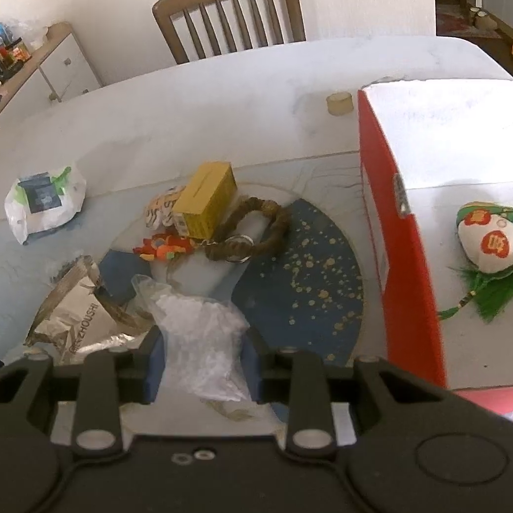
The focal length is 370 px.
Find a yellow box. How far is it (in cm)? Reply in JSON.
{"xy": [198, 211], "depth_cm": 30.1}
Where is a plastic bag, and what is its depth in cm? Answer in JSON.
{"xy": [45, 200], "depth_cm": 40.5}
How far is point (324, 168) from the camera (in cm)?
34.1
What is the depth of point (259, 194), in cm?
34.6
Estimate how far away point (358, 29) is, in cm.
104.3
